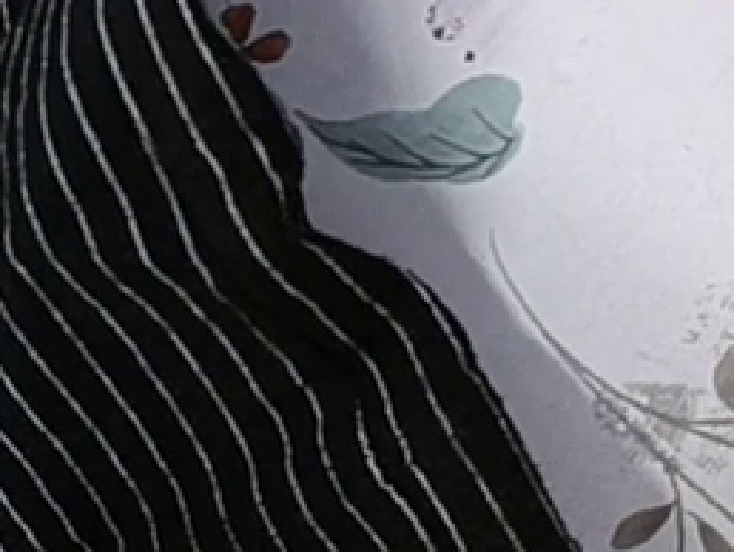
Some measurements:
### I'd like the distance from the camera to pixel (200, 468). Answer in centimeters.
From the lens, pixel (200, 468) is about 11.0 cm away.

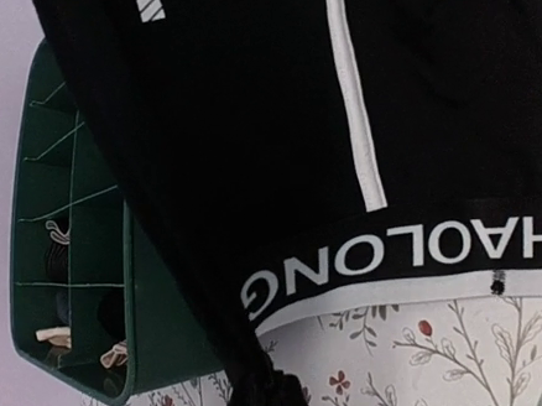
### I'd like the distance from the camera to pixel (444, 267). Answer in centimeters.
From the lens, pixel (444, 267) is about 17.0 cm away.

